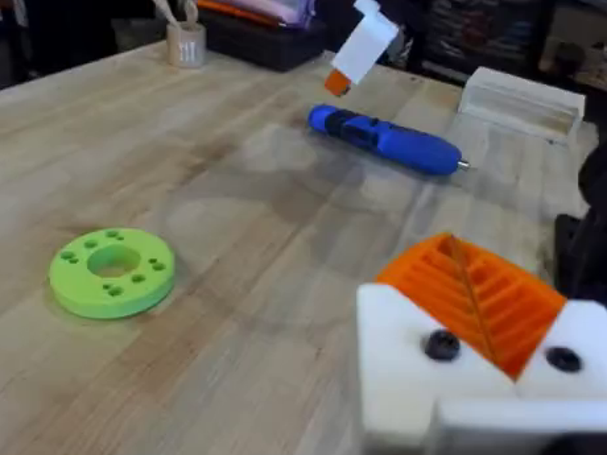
Question: How far is the spot at [126, 245] from me, looking through this camera in centimetres? Format: JSON
Answer: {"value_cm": 39.7}

Question: Is the spot at [248, 153] less than 44cm away from where the picture was taken? Format: JSON
Answer: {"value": false}

Question: distance from the spot at [461, 28] to the spot at [129, 368] in centimetres? Format: JSON
Answer: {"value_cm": 171.8}

Question: how about the spot at [103, 219], is it farther than 100cm from the camera
Format: JSON
Answer: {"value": false}

Question: What's the camera's distance to the spot at [42, 103] in centimetres? Format: JSON
Answer: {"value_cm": 62.9}

Question: Where along the depth axis is the spot at [284, 116], counting from the camera in centimetres? Format: JSON
Answer: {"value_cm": 68.8}

Question: Give the 3D distance separating the spot at [103, 219] and the spot at [284, 116]. Use centimetres. Format: JSON
Answer: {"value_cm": 32.0}

